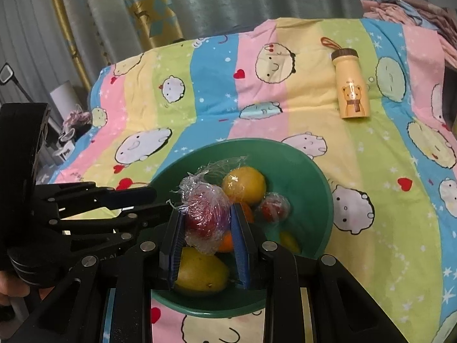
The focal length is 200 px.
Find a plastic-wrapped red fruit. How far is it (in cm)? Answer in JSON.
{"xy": [275, 208], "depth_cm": 21.3}
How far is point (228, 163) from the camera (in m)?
0.262
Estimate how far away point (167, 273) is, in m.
0.067
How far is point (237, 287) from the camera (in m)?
0.170
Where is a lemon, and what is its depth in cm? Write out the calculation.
Pixel: (243, 185)
Edge pixels: (223, 179), (265, 189)
Apparent size = √((265 - 223)² + (189 - 179)²) = 43 px
Physical size ≈ 5.5 cm
Distance = focal length · physical size / apparent size = 200 · 5.5 / 43 = 25.6 cm
